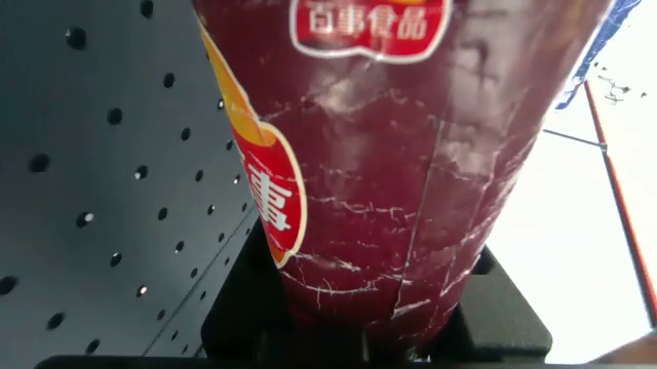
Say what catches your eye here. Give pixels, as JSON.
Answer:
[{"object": "pegboard", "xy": [91, 153]}, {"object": "held can", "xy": [400, 185]}]

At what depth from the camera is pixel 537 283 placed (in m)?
0.269

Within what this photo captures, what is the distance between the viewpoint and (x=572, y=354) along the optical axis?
231 mm

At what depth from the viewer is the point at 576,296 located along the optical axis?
0.868 ft

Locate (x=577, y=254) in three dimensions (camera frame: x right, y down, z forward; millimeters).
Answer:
(224, 58, 297)

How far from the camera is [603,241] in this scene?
12.26 inches

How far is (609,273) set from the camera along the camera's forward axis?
11.28 inches

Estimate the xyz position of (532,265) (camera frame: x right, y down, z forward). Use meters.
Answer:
(0.173, 0.064, 0.281)

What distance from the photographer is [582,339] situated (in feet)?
0.785

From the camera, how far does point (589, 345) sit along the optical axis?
0.237m

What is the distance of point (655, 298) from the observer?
0.275 meters
